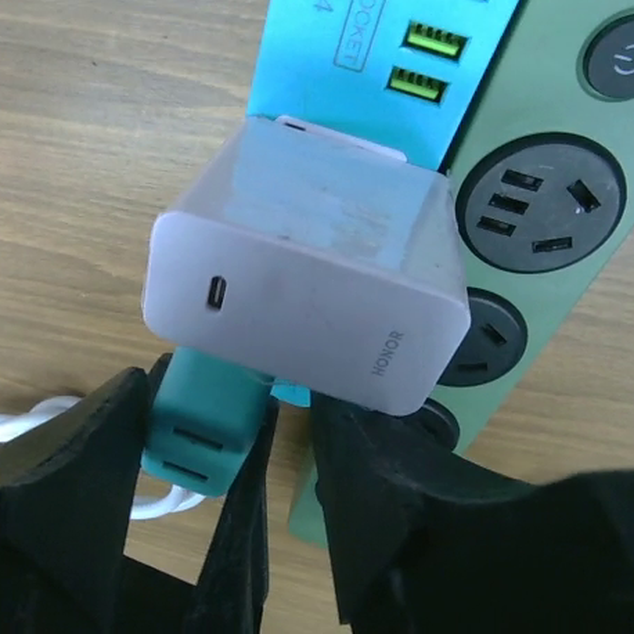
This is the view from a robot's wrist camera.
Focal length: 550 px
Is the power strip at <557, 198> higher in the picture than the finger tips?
yes
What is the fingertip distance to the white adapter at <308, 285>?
6.0 cm
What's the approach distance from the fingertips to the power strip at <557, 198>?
1.9 cm
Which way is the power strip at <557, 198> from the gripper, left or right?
right
